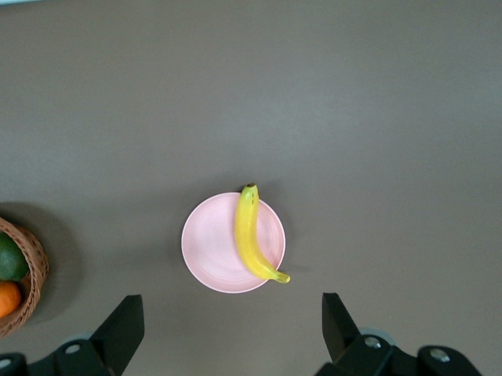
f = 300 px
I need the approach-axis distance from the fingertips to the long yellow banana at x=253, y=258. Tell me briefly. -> 0.384 meters along the approach axis.
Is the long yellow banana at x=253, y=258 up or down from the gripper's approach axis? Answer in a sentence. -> You'd move down.
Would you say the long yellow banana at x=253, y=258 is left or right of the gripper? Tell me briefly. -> Right, judging by the image.
